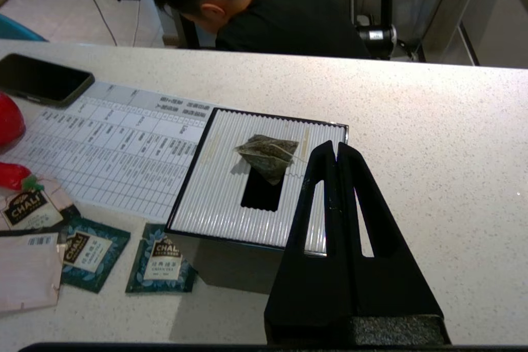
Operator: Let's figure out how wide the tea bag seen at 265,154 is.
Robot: around 41 mm
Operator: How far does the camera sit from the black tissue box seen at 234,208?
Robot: around 271 mm
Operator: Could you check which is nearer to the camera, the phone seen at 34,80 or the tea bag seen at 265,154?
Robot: the tea bag
